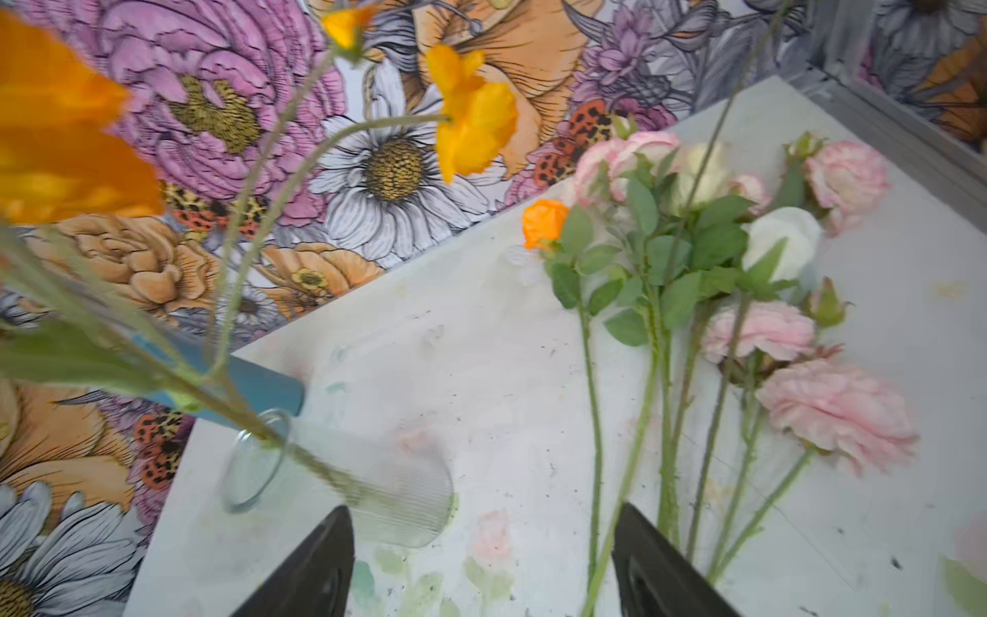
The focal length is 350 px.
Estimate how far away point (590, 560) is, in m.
0.29
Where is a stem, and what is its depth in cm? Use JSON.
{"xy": [745, 298], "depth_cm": 28.5}
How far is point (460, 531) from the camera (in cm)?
35.2
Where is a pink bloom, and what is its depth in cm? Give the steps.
Pixel: (824, 399)
Edges: (820, 448), (862, 371)
Size in pixels = sqrt((862 - 820)**2 + (448 - 371)**2) = 88 px
True size ~ 5.4 cm
Depth = focal length * true size / size in pixels = 350 * 5.4 / 88 = 21.5 cm
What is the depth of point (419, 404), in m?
0.45
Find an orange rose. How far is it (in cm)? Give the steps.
Pixel: (543, 219)
Edges: (522, 224), (563, 224)
Size in pixels = 563 - 522 = 41 px
True size ~ 5.3 cm
Depth = focal length * true size / size in pixels = 350 * 5.3 / 41 = 45.2 cm
